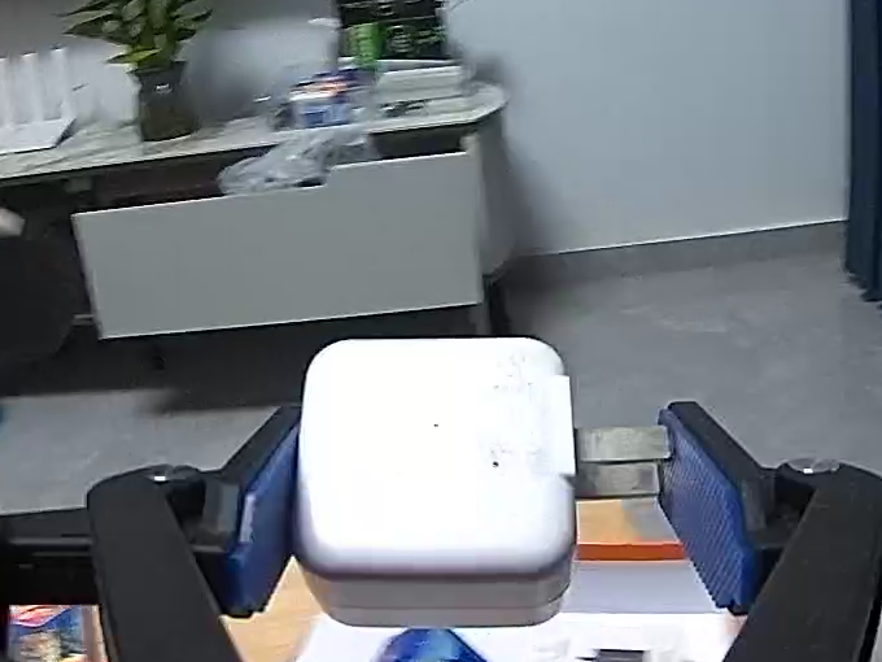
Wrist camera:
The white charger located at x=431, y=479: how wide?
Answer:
about 3.6 centimetres
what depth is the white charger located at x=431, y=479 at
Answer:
about 12.0 centimetres
